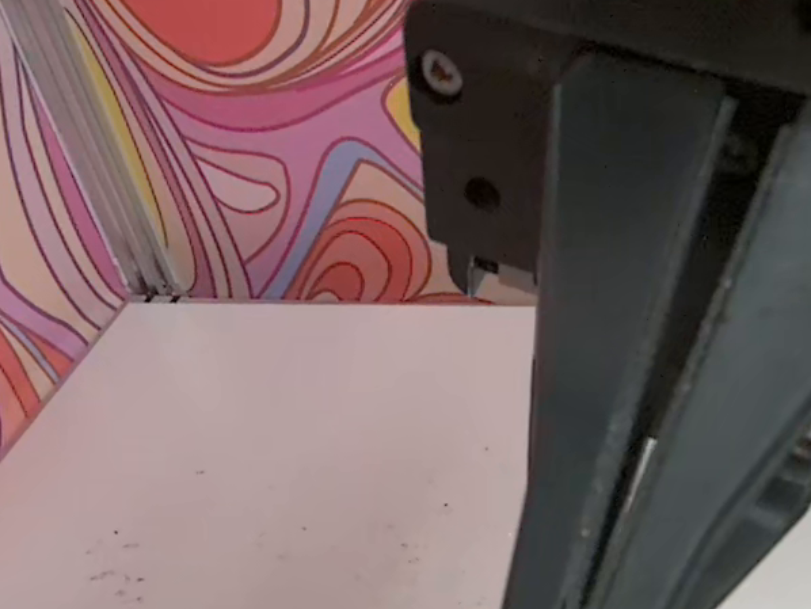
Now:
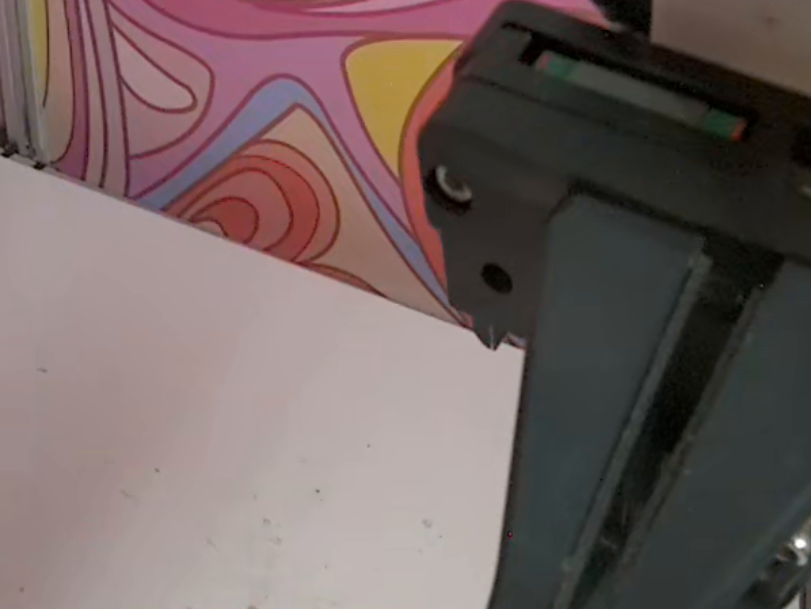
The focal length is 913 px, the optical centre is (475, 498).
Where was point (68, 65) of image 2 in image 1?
[173, 205]
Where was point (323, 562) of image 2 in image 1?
[461, 567]
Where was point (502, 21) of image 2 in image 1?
moved
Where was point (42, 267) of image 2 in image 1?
[188, 384]
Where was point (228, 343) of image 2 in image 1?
[349, 396]
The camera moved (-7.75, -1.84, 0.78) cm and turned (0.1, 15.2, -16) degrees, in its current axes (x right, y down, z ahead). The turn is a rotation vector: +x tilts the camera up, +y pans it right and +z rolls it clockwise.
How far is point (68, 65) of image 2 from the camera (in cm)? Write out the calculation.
In image 1: (173, 205)
Lens distortion: small, but non-square pixels can throw off triangulation
Estimated depth ≈ 77.2 cm
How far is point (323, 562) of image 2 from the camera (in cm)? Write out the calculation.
In image 1: (461, 567)
Lens distortion: small
Corrected for the turn = (461, 567) rotated by (-0.1, -15.2, 16) degrees = (195, 530)
Shift in x = 195 - 323 = -128 px
Pixels from centre = 195 - 475 = -280 px
Depth = (focal length · move right - pixels from centre · move ahead) / shift = (913 · (-7.75) - (-280) · 0.78) / (-128) = (-7075.75 - (-218.4)) / (-128) = -6857.35 / (-128) = 53.6 cm
